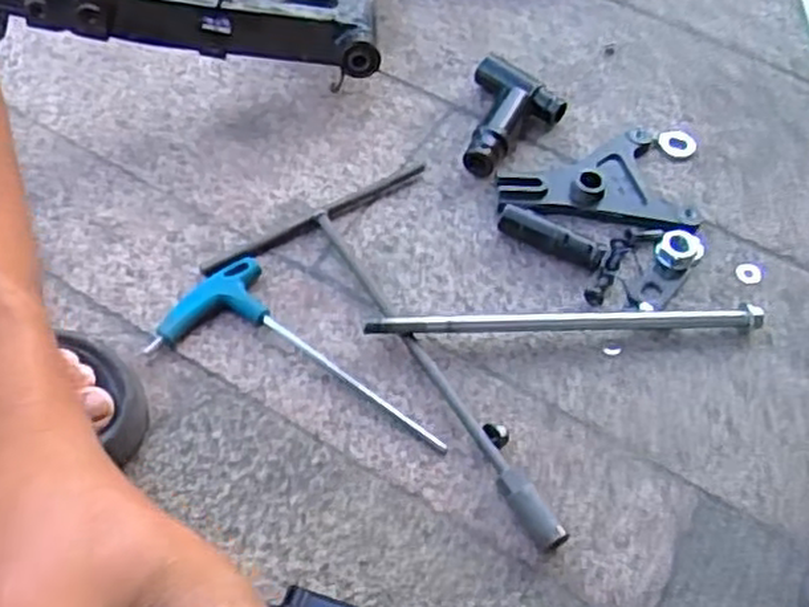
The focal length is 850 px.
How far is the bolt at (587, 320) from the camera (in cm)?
55.7
